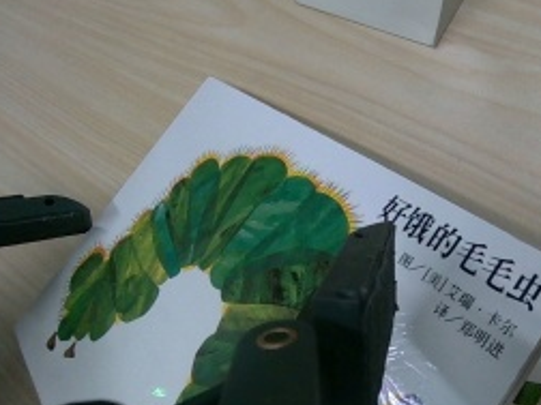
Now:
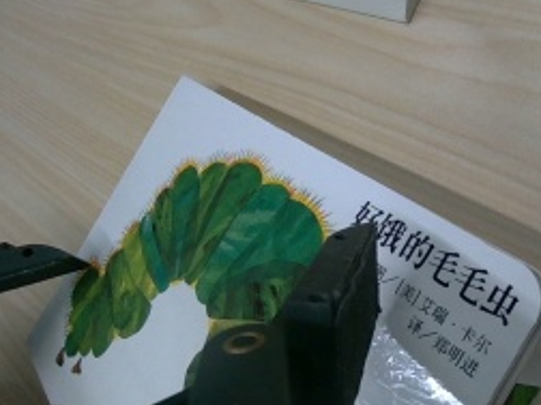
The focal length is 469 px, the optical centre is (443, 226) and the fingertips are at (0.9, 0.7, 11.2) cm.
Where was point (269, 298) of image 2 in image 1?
[290, 284]
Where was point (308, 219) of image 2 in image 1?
[333, 210]
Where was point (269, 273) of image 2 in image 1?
[291, 260]
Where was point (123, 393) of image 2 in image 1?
[121, 377]
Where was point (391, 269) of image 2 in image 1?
[418, 258]
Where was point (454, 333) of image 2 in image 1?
[480, 317]
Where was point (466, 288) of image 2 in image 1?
[493, 276]
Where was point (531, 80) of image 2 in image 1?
out of view
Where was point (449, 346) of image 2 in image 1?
[475, 329]
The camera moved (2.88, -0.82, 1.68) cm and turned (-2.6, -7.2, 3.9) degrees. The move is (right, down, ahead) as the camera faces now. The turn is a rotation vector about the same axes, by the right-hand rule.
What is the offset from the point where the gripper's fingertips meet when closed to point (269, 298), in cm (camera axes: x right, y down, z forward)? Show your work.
In image 1: (290, 284)
Lens distortion: small
With the camera's turn undone = (290, 284) rotated by (2.6, 7.2, -3.9) degrees = (357, 269)
Parallax in x = 357 - 269 = 88 px
Pixels from centre = 357 - 443 = -86 px
Depth = (focal length * move right - pixels from centre * move ahead) / parallax = (469 * 2.88 - (-86) * 1.68) / 88 = (1350.72 - (-144.48)) / 88 = 1495.2 / 88 = 17.0 cm
Right of the camera = (x - centre x) * depth / focal length = (269 - 443) * 17.0 / 469 = -6.3 cm
Down from the camera = (y - centre y) * depth / focal length = (298 - 226) * 17.0 / 469 = 2.6 cm
From the fingertips = (right, down, depth) - fingertips = (-6.3, 2.6, 17.0) - (0.9, 0.7, 11.2) = (-7.2, 1.9, 5.8) cm
If I closed now, would that point be between the fingertips? no
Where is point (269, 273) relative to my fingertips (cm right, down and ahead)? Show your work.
In image 1: (291, 260)
Lens distortion: small
With the camera's turn undone = (291, 260) rotated by (2.6, 7.2, -3.9) degrees = (356, 246)
Parallax in x = 356 - 269 = 87 px
Pixels from centre = 356 - 443 = -87 px
Depth = (focal length * move right - pixels from centre * move ahead) / parallax = (469 * 2.88 - (-87) * 1.68) / 87 = (1350.72 - (-146.16)) / 87 = 1496.88 / 87 = 17.2 cm
Right of the camera = (x - centre x) * depth / focal length = (269 - 443) * 17.2 / 469 = -6.4 cm
Down from the camera = (y - centre y) * depth / focal length = (273 - 226) * 17.2 / 469 = 1.7 cm
From the fingertips = (right, down, depth) - fingertips = (-6.4, 1.7, 17.2) - (0.9, 0.7, 11.2) = (-7.3, 1.0, 6.0) cm
If I closed now, would that point be between the fingertips? no
